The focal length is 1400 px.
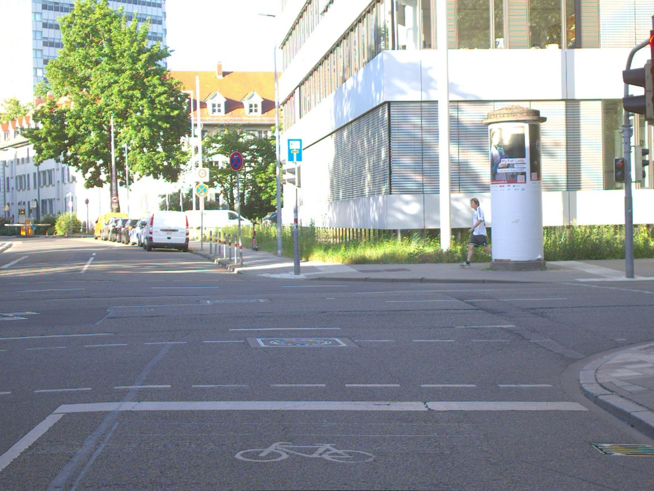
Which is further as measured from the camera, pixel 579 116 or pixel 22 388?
pixel 579 116

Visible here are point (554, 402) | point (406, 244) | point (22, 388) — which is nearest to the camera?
point (554, 402)

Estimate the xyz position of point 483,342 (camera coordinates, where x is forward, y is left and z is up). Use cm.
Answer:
(1688, -189, -116)

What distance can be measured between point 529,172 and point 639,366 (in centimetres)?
2208

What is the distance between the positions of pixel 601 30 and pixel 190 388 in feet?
124

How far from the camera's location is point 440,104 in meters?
47.1

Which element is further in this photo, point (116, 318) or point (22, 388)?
point (116, 318)

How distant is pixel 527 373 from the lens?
13.9 m

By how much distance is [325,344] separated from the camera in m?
16.7

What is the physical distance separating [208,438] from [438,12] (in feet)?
143

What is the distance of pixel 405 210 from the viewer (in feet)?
154

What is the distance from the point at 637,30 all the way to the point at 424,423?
39220mm

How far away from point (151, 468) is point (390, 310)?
44.3 ft

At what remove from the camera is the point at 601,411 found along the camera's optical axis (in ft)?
37.7

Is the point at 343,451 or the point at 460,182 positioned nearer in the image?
the point at 343,451

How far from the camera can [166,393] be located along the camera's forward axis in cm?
1235

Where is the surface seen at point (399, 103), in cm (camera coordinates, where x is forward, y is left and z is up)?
(4739, -246, 478)

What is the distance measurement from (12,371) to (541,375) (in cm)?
542

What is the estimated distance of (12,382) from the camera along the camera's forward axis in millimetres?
13518

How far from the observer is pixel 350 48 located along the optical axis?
61.8 meters

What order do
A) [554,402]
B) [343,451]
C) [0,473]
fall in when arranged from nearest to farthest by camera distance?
[0,473], [343,451], [554,402]

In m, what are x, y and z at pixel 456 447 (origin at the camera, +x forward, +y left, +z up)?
(9.61, -0.89, -1.38)

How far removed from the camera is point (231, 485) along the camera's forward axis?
813cm
